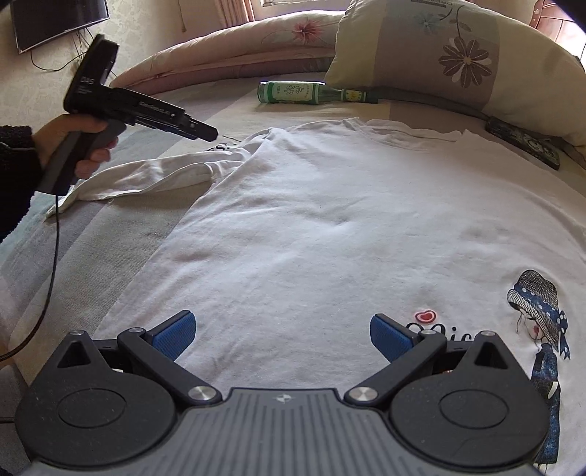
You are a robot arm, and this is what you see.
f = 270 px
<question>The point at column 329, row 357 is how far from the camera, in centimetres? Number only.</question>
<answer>15.7</answer>
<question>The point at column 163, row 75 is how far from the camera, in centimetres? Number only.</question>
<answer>87.0</answer>
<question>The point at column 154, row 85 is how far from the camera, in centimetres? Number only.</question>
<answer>91.2</answer>
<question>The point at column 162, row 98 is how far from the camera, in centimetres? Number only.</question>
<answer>80.2</answer>
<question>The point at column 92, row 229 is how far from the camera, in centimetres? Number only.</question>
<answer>29.8</answer>
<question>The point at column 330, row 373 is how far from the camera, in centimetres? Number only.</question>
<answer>15.0</answer>
